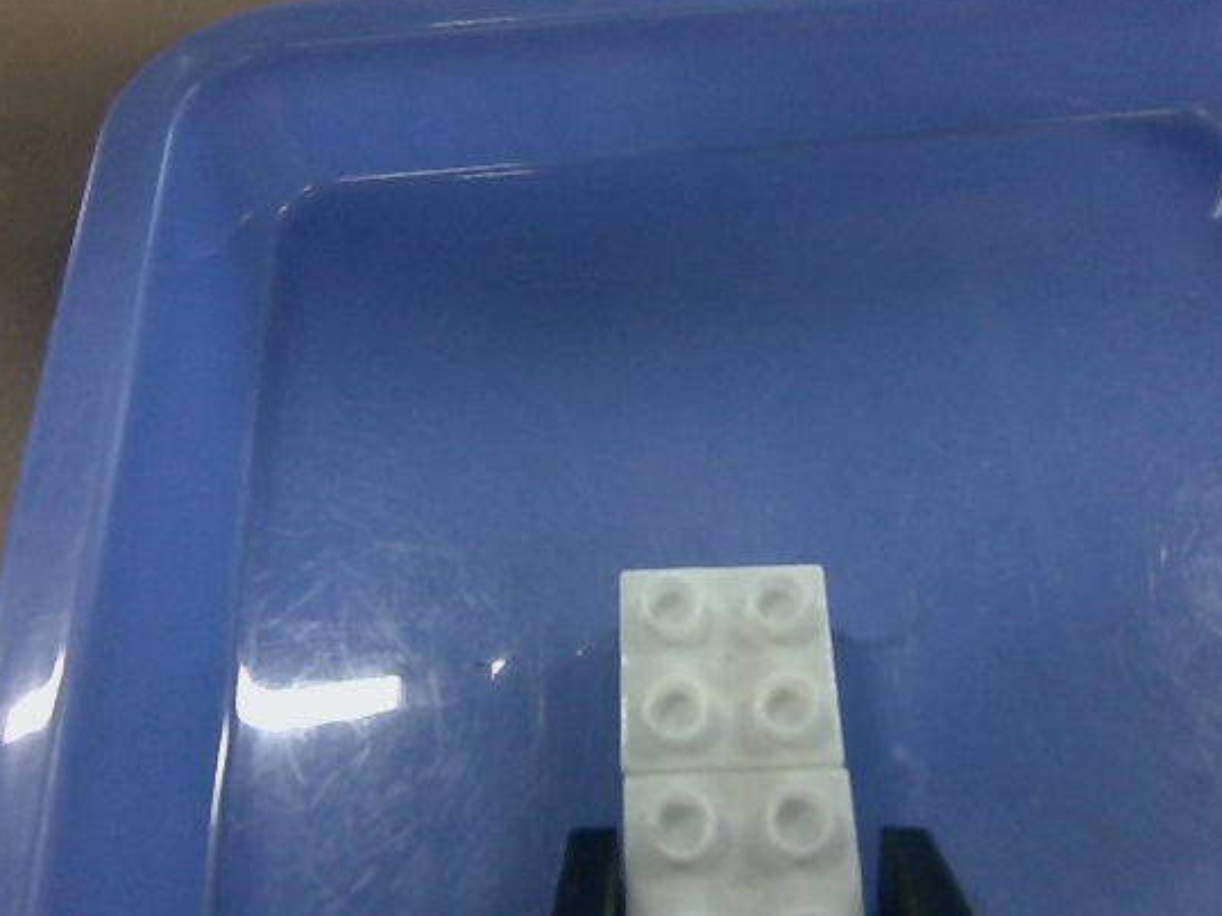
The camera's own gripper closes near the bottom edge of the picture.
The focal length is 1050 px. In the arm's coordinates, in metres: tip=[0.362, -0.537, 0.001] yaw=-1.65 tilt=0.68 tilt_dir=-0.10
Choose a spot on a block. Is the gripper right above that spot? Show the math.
Block: at (728, 688)
Going straight down, the gripper lands at: (748, 892)
Offset right in the image ≈ -0.003 m
Offset up in the image ≈ 0.025 m
Image right, in the arm's axes = (cos(yaw), sin(yaw)) = (cos(-1.65), sin(-1.65)) = (-0.079, -0.997)
Image up, in the arm's axes = (-sin(yaw), cos(yaw)) = (0.997, -0.079)
Move = offset right × image right + offset up × image up = -0.003 × (-0.079, -0.997) + 0.025 × (0.997, -0.079) = (0.025, 0.001) m
Target = tip + move = (0.362, -0.537) + (0.025, 0.001) = (0.387, -0.536) m
Distance to move = √(0.025² + 0.001²) = 0.025 m
Lined up (within 0.02 m)? 0.025 ≥ 0.02, so no
